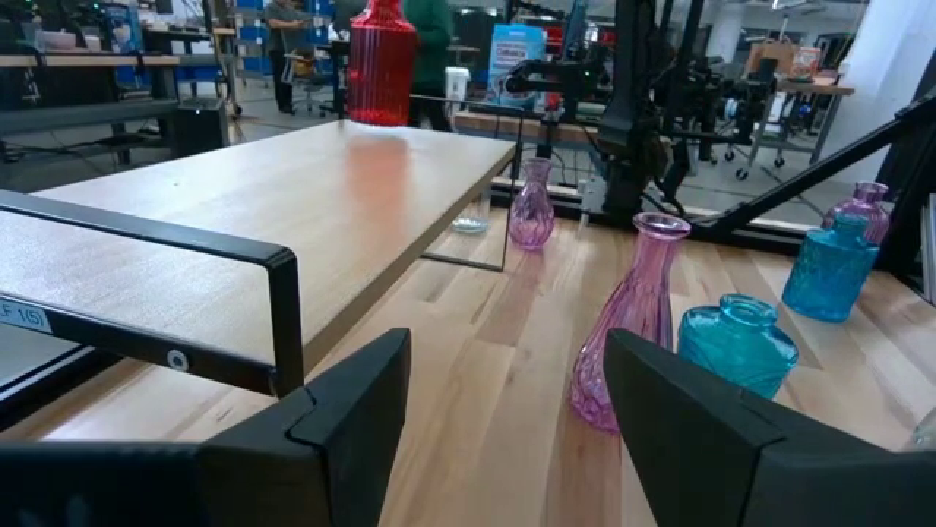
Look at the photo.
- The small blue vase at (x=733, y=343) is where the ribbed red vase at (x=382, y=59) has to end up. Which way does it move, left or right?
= right
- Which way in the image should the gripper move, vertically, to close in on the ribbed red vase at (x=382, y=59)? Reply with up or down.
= up
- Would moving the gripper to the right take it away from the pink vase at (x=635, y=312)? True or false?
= false
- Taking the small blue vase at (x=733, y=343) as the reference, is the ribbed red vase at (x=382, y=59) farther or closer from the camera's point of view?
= farther
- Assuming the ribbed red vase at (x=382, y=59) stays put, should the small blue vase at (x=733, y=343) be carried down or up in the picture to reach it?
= up
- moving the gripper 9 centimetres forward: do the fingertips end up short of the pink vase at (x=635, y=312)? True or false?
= true
